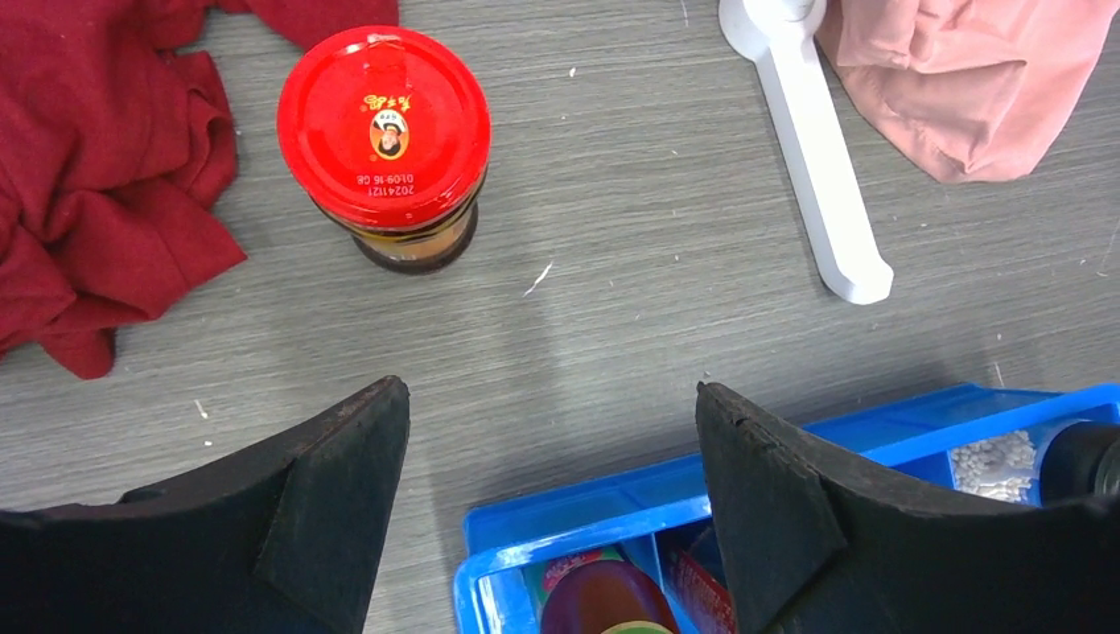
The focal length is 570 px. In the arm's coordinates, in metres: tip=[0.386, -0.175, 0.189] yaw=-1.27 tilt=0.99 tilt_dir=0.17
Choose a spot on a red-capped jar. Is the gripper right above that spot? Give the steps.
Red-capped jar: pixel (383, 115)
Where the gripper would land: (497, 385)
Gap right in the image: about -0.048 m
Gap up in the image: about 0.084 m
Image right, in the arm's axes = (cos(yaw), sin(yaw)) = (cos(-1.27), sin(-1.27)) = (0.296, -0.955)
Image up, in the arm's axes = (-sin(yaw), cos(yaw)) = (0.955, 0.296)
Move = gap right * image right + gap up * image up = -0.048 * (0.296, -0.955) + 0.084 * (0.955, 0.296) = (0.066, 0.071) m
Goal = tip + move = (0.386, -0.175) + (0.066, 0.071) = (0.452, -0.104) m
Length of the move = sqrt(0.066^2 + 0.071^2) = 0.097 m
Lined up (within 0.02 m)? 0.097 >= 0.02, so no
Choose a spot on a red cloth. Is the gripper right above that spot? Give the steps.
Red cloth: pixel (118, 159)
Where the gripper would land: (497, 385)
Gap right in the image: about -0.171 m
Gap up in the image: about 0.099 m
Image right, in the arm's axes = (cos(yaw), sin(yaw)) = (cos(-1.27), sin(-1.27)) = (0.296, -0.955)
Image up, in the arm's axes = (-sin(yaw), cos(yaw)) = (0.955, 0.296)
Move = gap right * image right + gap up * image up = -0.171 * (0.296, -0.955) + 0.099 * (0.955, 0.296) = (0.044, 0.193) m
Goal = tip + move = (0.386, -0.175) + (0.044, 0.193) = (0.430, 0.018) m
Length of the move = sqrt(0.044^2 + 0.193^2) = 0.198 m
Lined up (within 0.02 m)? 0.198 >= 0.02, so no
